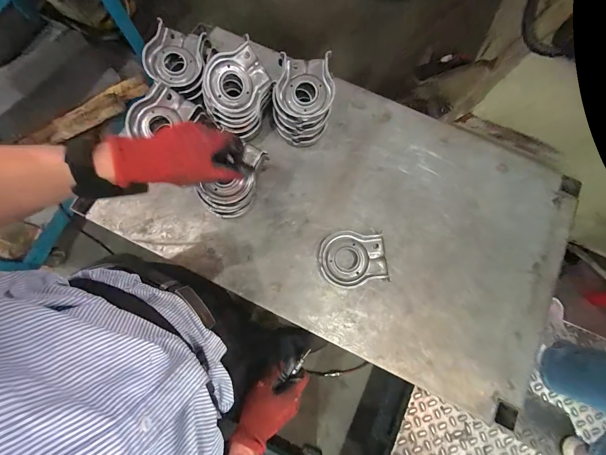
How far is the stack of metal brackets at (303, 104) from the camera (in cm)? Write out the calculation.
Opposite edges: (303, 59), (303, 146)
Physical size ≈ 17.1 cm
Apparent size = 146 − 59 = 87 px
Focal length ≈ 280 px
Depth = focal length × physical size / apparent size = 280 × 17.1 / 87 = 55.0 cm
